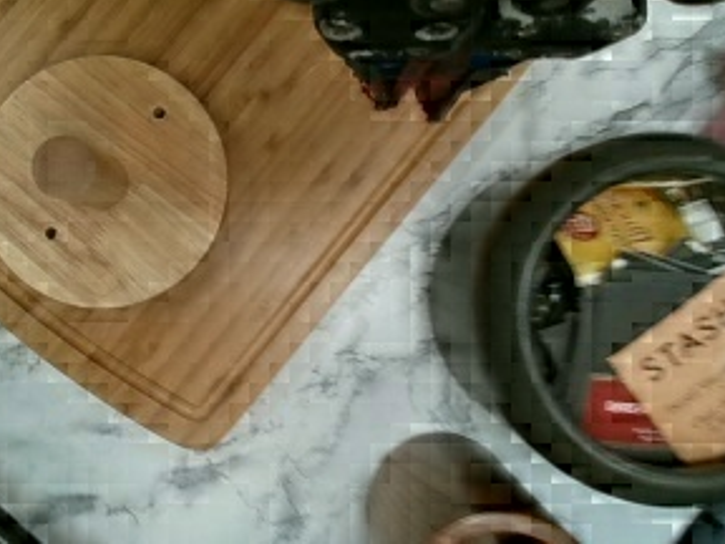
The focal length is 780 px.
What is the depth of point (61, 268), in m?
0.44
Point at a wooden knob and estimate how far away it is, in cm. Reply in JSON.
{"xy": [101, 159], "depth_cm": 38.9}
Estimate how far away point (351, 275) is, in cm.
45.5
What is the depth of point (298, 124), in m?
0.46
